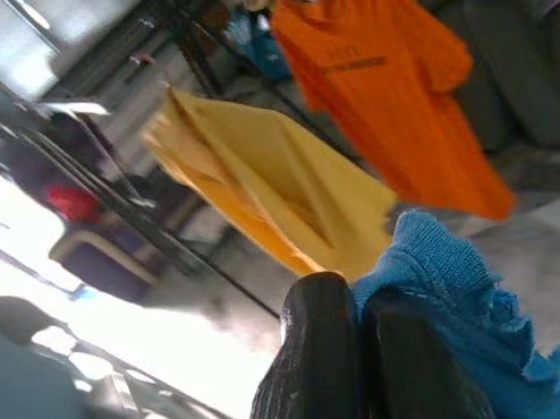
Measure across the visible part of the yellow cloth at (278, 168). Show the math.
True size ≈ 22.9 cm
Edge pixels: (236, 227), (306, 130)
Size in pixels = √((306 - 236)² + (227 - 130)²) = 120 px
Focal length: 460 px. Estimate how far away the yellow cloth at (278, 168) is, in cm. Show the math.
Distance = focal length × true size / size in pixels = 460 × 22.9 / 120 = 87.8 cm
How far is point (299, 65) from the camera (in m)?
1.068
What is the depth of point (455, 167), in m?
1.024
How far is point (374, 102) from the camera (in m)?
1.015
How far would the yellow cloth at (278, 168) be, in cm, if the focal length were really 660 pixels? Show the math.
Distance = focal length × true size / size in pixels = 660 × 22.9 / 120 = 125.9 cm
